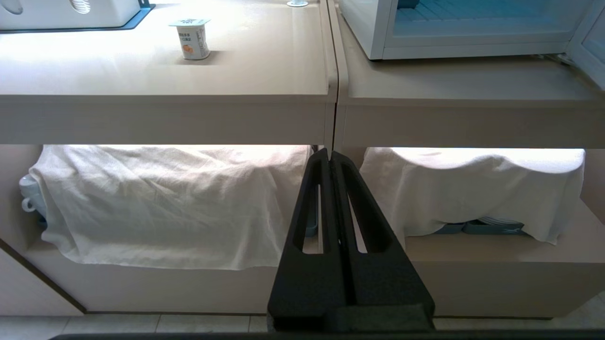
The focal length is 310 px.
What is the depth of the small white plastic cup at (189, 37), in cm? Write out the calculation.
Real size ≈ 6.7 cm
Edges: (189, 19), (190, 59)
Apparent size = √((190 − 189)² + (59 − 19)²) = 40 px
Depth = focal length × real size / apparent size = 310 × 6.7 / 40 = 51.9 cm
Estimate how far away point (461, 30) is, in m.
0.527
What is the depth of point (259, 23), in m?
0.707
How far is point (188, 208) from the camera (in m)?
0.804
